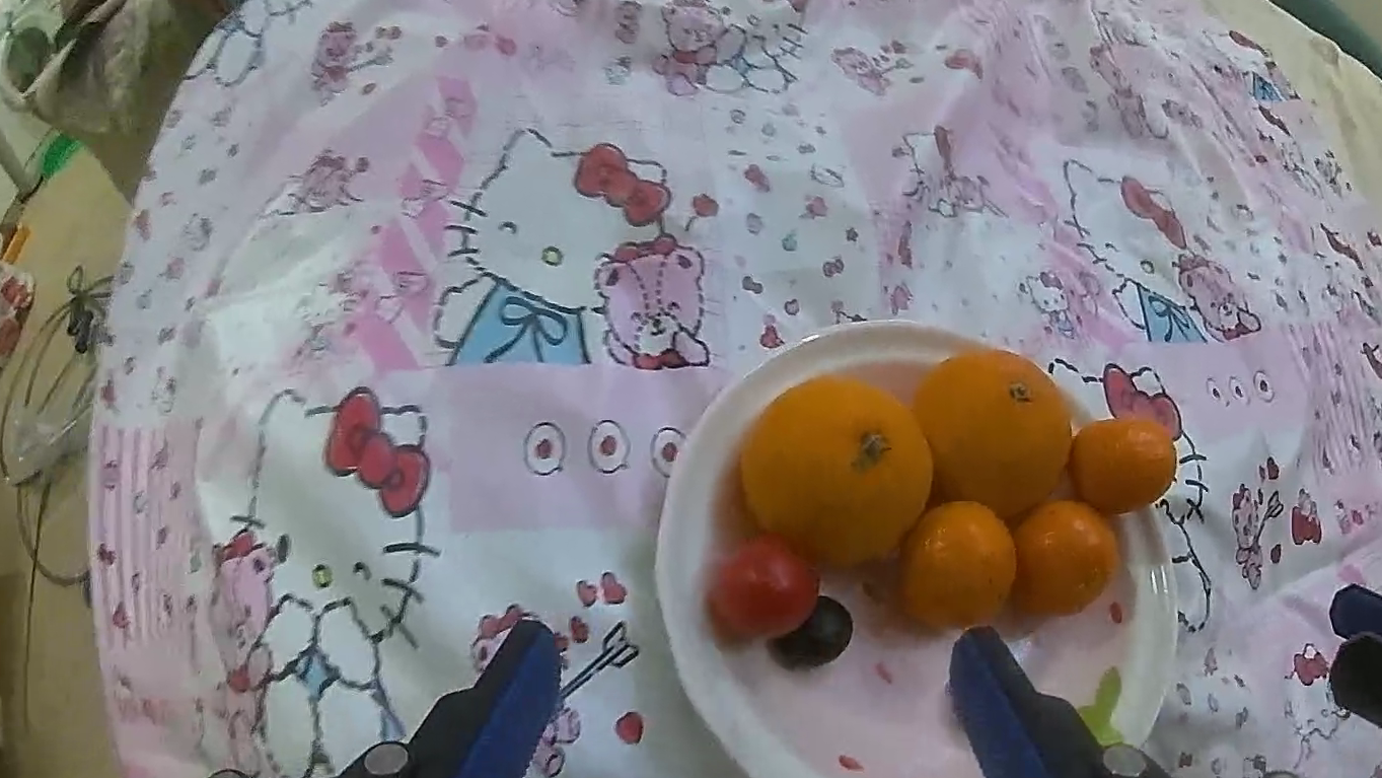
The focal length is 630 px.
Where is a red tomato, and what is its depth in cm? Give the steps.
Location: (762, 590)
Edges: (723, 632), (798, 556)
Apparent size = √((798 − 723)² + (632 − 556)²) = 107 px
Physical size ≈ 3.2 cm
Distance from the camera = focal length × physical size ÷ apparent size = 630 × 3.2 ÷ 107 = 18.8 cm
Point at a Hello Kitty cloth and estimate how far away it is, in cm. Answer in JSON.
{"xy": [583, 128], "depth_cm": 26.7}
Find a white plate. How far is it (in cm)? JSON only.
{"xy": [859, 747], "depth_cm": 18.9}
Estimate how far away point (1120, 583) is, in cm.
21.8
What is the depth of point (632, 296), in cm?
23.6
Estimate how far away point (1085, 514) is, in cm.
20.1
